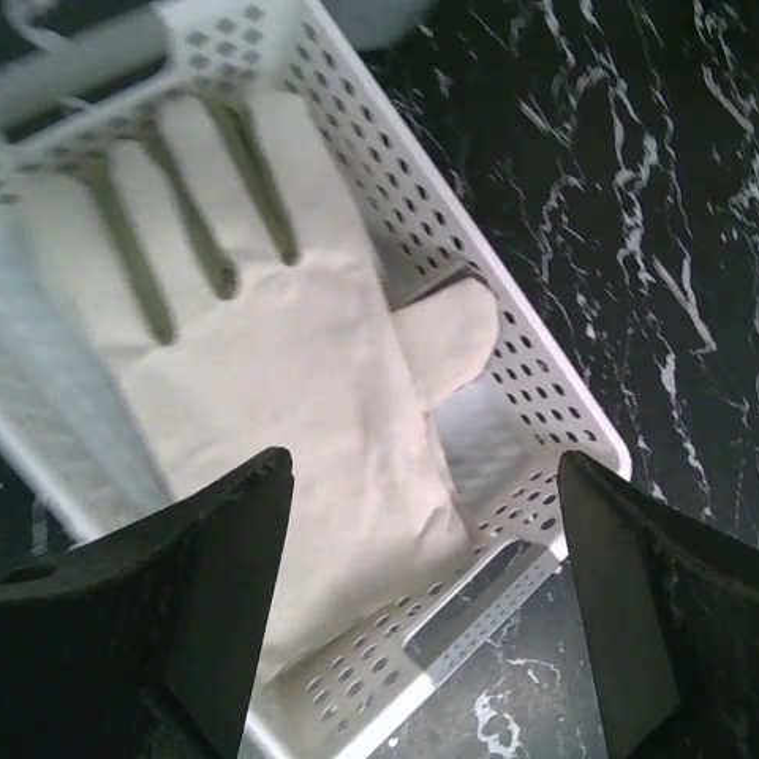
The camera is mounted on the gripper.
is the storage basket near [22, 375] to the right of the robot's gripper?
no

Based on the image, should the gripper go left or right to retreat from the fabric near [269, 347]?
right

